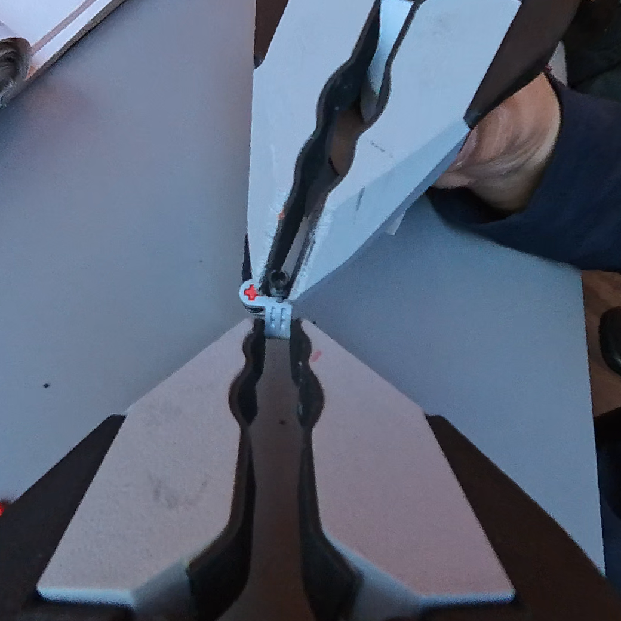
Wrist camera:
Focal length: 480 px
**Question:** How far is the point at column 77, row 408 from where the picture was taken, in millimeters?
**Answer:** 134

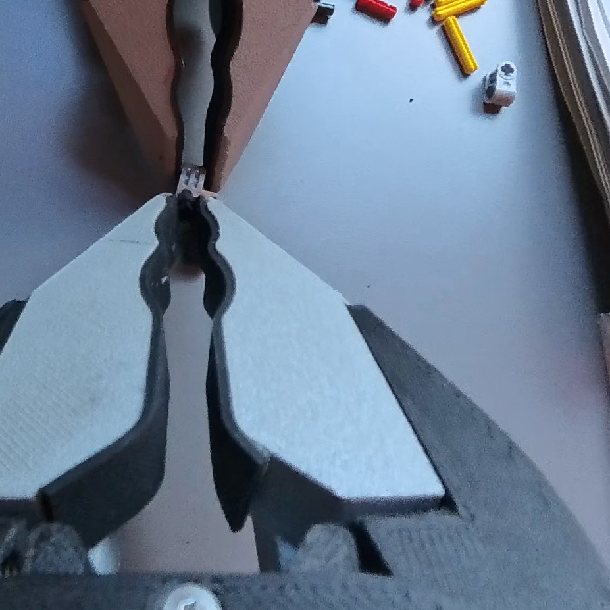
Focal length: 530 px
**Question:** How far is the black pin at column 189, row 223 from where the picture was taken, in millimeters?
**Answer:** 120

